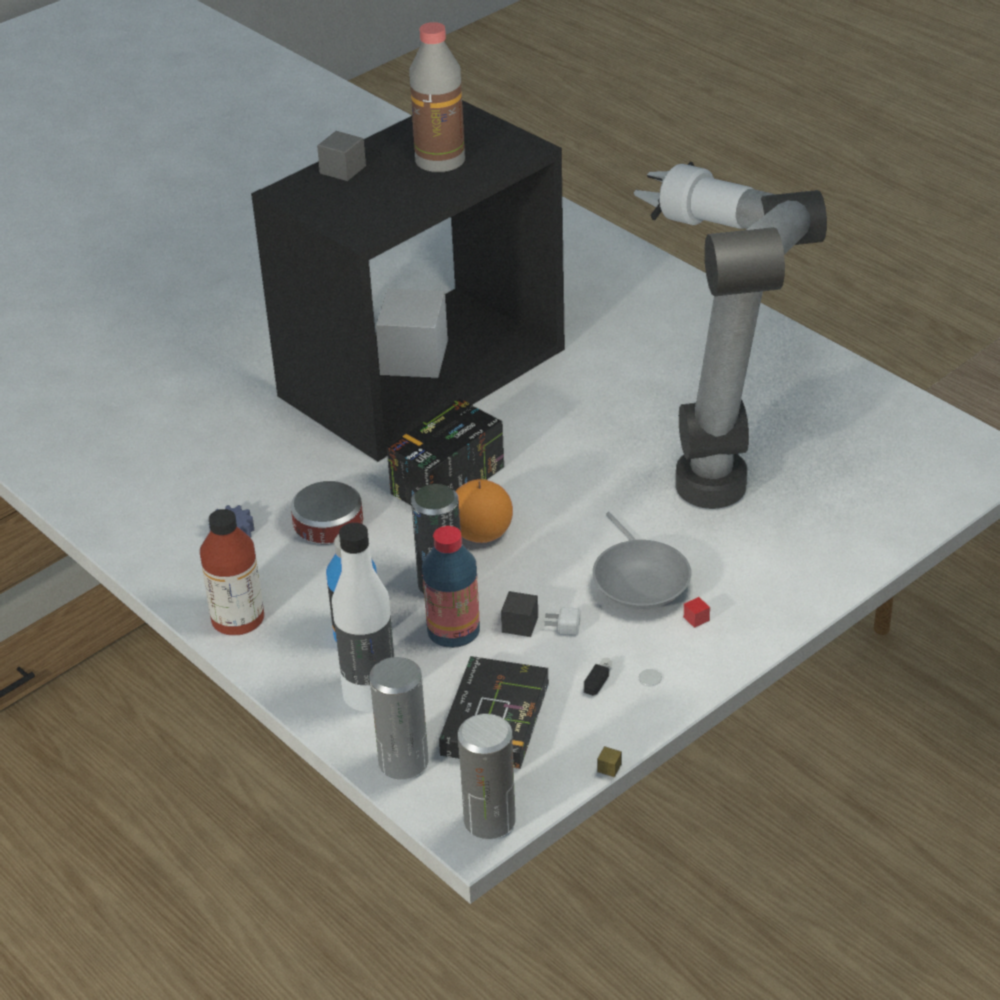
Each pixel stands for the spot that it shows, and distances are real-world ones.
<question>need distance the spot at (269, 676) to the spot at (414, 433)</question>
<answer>Around 0.38 meters.</answer>
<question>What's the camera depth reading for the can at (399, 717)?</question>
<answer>2.05 meters, roughly.</answer>
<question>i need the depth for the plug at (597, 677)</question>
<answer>About 2.20 meters.</answer>
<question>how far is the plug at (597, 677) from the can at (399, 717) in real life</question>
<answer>About 0.26 meters apart.</answer>
